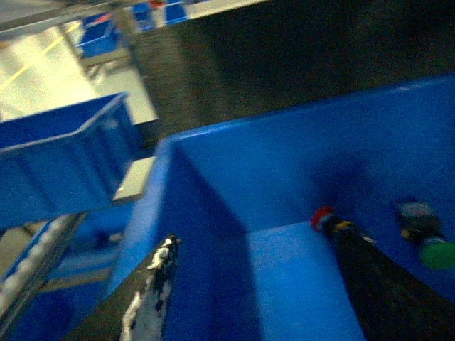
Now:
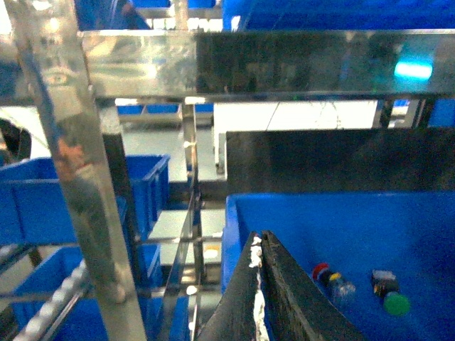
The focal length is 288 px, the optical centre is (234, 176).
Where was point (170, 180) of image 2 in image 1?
[137, 121]
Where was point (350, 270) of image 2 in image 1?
[366, 205]
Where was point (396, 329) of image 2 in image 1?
[439, 289]
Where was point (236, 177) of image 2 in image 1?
[169, 108]
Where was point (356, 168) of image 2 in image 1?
[361, 52]
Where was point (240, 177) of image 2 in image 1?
[176, 106]
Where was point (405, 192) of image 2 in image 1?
[447, 75]
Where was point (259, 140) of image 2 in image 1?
[187, 37]
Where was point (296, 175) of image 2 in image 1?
[262, 84]
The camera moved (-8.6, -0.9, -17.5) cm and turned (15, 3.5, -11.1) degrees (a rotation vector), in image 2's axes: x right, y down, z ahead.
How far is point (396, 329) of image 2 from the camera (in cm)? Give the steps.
In image 1: (439, 289)
Lens distortion: small
Without the rotation = (439, 289) rotated by (-15, -3.5, 11.1) degrees = (410, 424)
Shift in y = 424 - 329 = 95 px
Pixels from centre = 424 - 176 = 248 px
Depth = (focal length · move down - pixels from centre · move ahead) / shift = (288 · (-0.9) - 248 · (-17.5)) / 95 = (-259.2 - (-4340)) / 95 = 4080.8 / 95 = 43.0 cm
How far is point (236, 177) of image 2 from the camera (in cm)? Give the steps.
In image 1: (169, 108)
Lens distortion: small
Without the rotation = (169, 108) rotated by (-15, -3.5, 11.1) degrees = (160, 171)
Shift in x = 160 - 236 = -76 px
Pixels from centre = 160 - 234 = -74 px
Depth = (focal length · move right - pixels from centre · move ahead) / shift = (288 · (-8.6) - (-74) · (-17.5)) / (-76) = (-2476.8 - 1295) / (-76) = -3771.8 / (-76) = 49.6 cm
